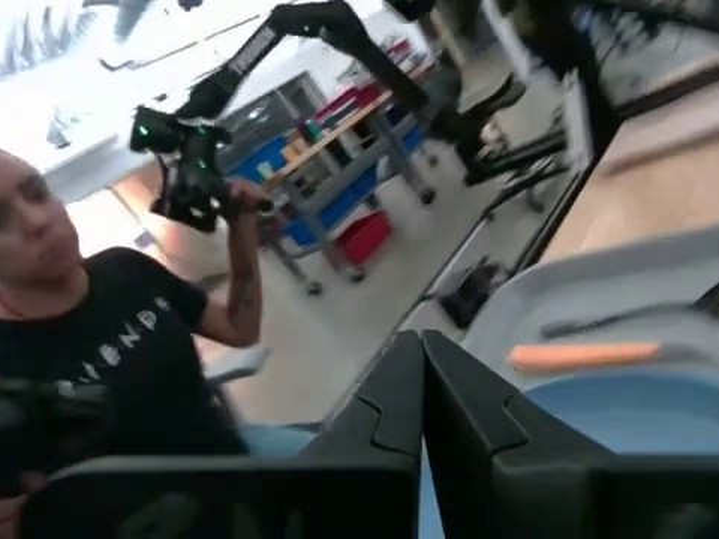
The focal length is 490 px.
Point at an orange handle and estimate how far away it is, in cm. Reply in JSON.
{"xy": [534, 358], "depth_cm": 37.1}
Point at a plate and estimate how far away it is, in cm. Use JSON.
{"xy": [646, 412], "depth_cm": 26.9}
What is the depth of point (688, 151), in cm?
53.9
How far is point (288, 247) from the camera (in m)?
4.078
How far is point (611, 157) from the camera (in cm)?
62.8
